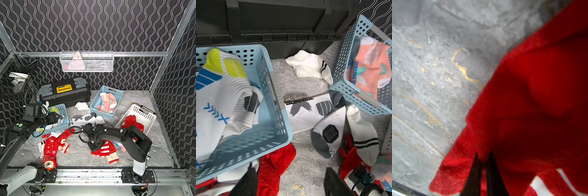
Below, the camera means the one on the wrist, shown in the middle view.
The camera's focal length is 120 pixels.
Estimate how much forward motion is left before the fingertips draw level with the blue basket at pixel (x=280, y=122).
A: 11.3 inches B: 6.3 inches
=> B
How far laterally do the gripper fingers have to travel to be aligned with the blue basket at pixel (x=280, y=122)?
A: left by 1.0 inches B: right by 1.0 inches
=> A
